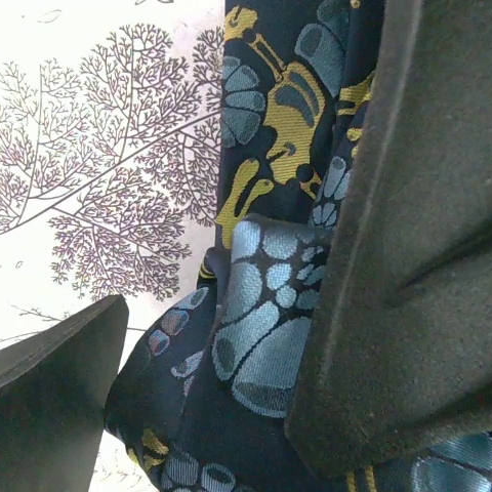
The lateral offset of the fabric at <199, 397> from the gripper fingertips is 10 mm left.
